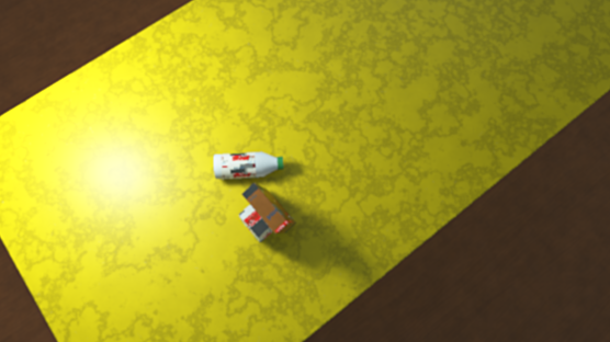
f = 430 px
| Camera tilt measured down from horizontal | 74 deg |
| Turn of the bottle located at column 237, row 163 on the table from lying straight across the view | 5 deg |
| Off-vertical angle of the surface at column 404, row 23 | 90 deg |
